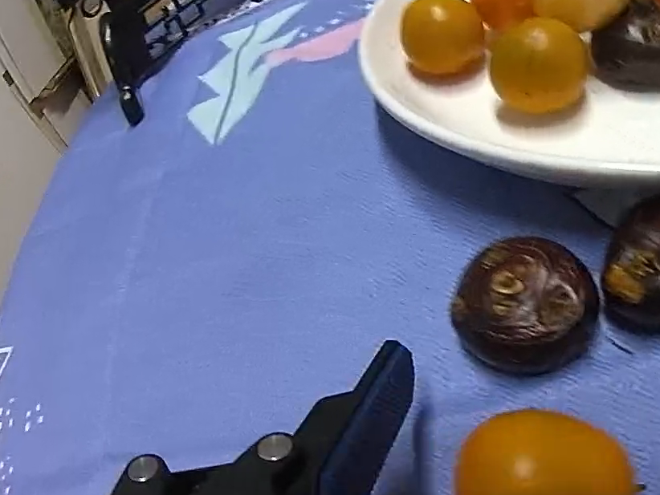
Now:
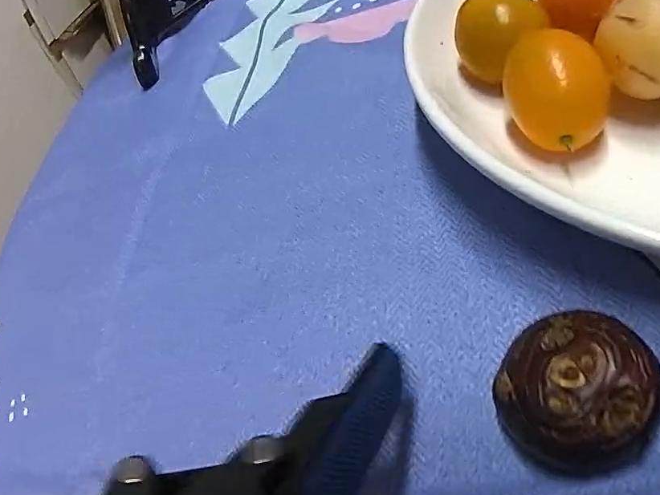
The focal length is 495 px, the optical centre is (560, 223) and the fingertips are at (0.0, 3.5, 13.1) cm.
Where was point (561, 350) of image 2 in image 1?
[500, 266]
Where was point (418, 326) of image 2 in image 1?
[386, 279]
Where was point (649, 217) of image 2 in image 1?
[570, 152]
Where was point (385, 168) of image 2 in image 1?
[352, 159]
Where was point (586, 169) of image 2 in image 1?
[518, 129]
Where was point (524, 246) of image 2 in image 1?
[470, 201]
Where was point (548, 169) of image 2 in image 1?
[485, 129]
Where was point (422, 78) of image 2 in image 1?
[376, 77]
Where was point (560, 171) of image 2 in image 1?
[495, 130]
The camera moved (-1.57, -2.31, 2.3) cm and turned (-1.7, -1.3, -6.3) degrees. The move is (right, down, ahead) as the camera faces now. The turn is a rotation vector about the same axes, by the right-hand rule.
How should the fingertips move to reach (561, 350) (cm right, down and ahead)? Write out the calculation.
Match in image 1: (500, 266)
Lens distortion: small
Corrected for the turn = (500, 266) rotated by (1.7, 1.3, 6.3) degrees = (508, 245)
Disparity in y = 245 - 350 = -105 px
Pixels from centre = 245 - 223 = 22 px
Depth = (focal length · move down - pixels from centre · move ahead) / disparity = (495 · (-2.31) - 22 · 2.3) / (-105) = (-1143.45 - 50.6) / (-105) = -1194.05 / (-105) = 11.4 cm
Right of the camera = (x - centre x) · depth / focal length = (561 - 560) · 11.4 / 495 = 0.0 cm
Down from the camera = (y - centre y) · depth / focal length = (350 - 223) · 11.4 / 495 = 2.9 cm
Offset = (right, down, depth) - fingertips = (0.0, 2.9, 11.4) - (0.0, 3.5, 13.1) = (0.0, -0.6, -1.7) cm
Between the fingers? yes
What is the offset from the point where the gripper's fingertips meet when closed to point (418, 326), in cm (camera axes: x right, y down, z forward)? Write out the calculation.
Match in image 1: (386, 279)
Lens distortion: small
Corrected for the turn = (386, 279) rotated by (1.7, 1.3, 6.3) degrees = (395, 245)
Disparity in y = 245 - 326 = -81 px
Pixels from centre = 245 - 223 = 22 px
Depth = (focal length · move down - pixels from centre · move ahead) / disparity = (495 · (-2.31) - 22 · 2.3) / (-81) = (-1143.45 - 50.6) / (-81) = -1194.05 / (-81) = 14.7 cm
Right of the camera ≈ -4.4 cm
Down from the camera ≈ 3.2 cm
Offset = (right, down, depth) - fingertips = (-4.4, 3.2, 14.7) - (0.0, 3.5, 13.1) = (-4.4, -0.3, 1.6) cm
Between the fingers? no
